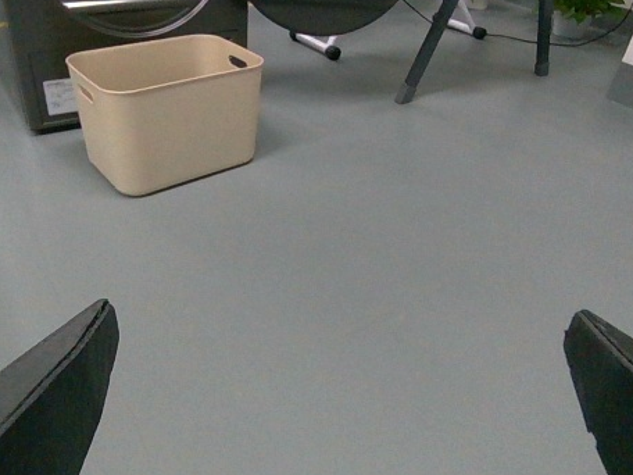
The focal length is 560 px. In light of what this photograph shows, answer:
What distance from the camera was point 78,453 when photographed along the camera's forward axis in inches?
3.43

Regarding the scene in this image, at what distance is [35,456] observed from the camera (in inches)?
2.89

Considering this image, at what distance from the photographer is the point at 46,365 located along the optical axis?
7.7cm

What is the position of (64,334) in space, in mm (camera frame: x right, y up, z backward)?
(-40, -15, -86)

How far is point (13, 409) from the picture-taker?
6.9cm

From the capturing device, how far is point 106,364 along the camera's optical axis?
3.79 inches

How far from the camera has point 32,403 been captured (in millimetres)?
72

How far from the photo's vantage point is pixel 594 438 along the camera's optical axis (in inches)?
3.71

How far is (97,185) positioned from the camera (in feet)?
3.831

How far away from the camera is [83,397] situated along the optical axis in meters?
0.086
